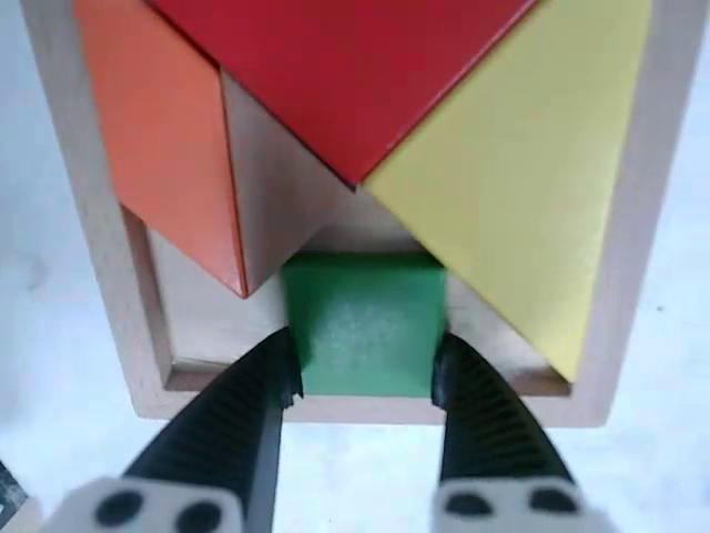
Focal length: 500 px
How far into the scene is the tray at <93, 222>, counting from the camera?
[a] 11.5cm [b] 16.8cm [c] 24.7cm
a
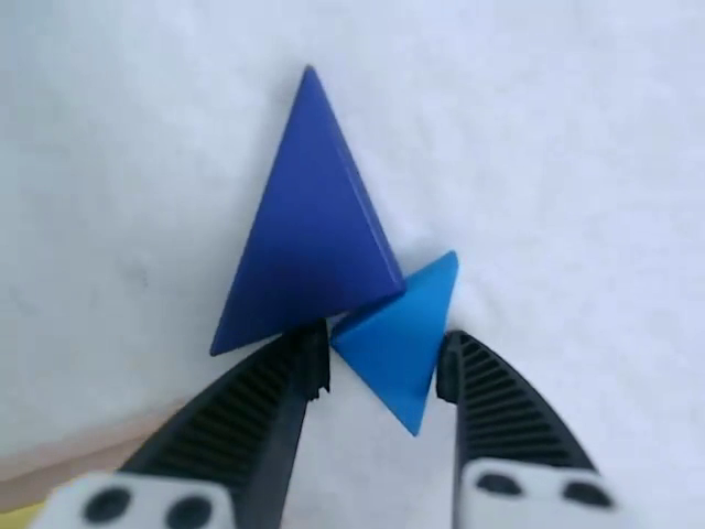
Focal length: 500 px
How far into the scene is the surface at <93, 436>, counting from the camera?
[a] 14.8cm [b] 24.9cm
a
